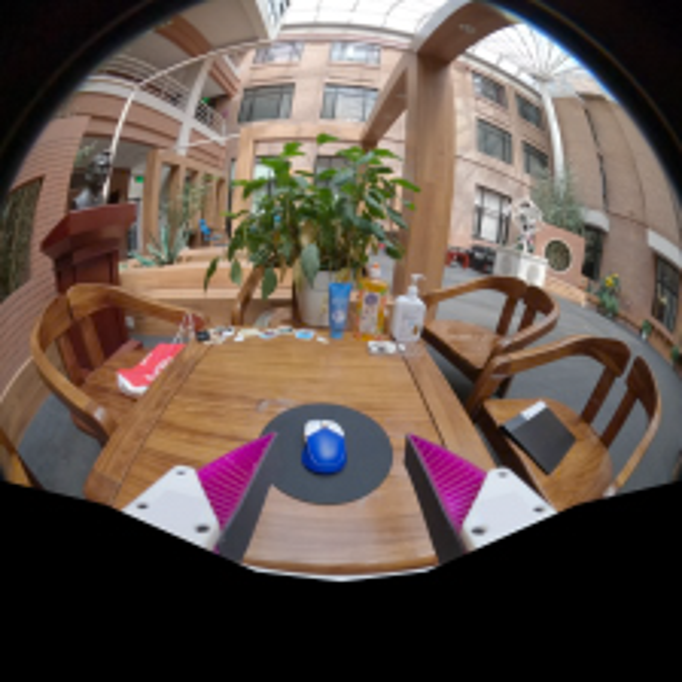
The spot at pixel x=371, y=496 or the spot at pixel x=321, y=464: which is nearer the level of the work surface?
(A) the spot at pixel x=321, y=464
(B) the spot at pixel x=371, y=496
(B) the spot at pixel x=371, y=496
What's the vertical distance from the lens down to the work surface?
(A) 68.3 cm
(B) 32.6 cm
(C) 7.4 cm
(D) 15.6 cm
(B) 32.6 cm
